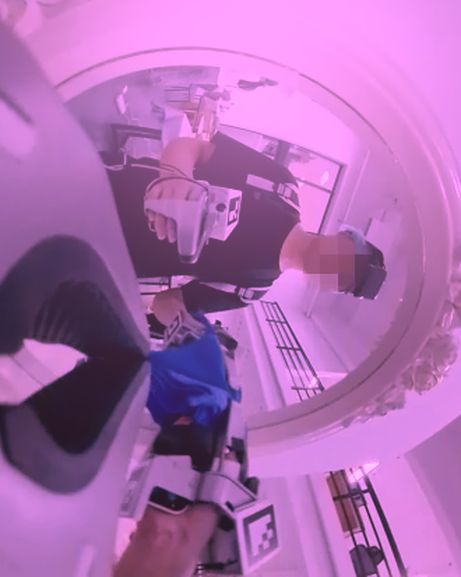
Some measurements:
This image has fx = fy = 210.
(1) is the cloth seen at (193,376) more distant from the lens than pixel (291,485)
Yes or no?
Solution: No.
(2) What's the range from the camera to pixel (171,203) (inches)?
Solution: 13
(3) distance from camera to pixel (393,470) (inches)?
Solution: 70
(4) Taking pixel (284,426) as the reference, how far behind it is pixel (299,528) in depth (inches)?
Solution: 34
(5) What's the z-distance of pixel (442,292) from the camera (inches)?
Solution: 7
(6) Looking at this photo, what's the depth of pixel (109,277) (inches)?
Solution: 3
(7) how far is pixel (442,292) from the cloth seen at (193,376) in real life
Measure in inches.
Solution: 12
